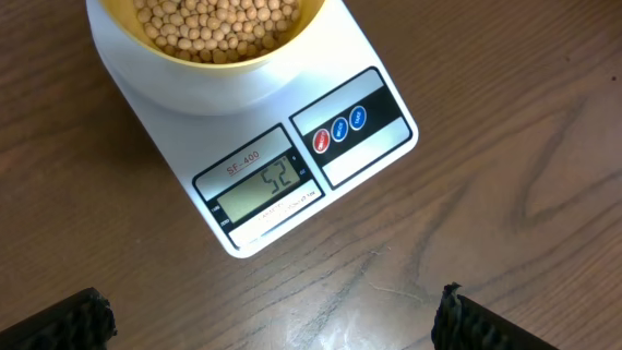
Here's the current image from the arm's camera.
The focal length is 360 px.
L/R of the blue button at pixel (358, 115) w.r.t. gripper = right
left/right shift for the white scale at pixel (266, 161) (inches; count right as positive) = -0.2
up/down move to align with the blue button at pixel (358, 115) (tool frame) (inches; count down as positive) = -0.6
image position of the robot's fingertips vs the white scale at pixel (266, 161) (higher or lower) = lower
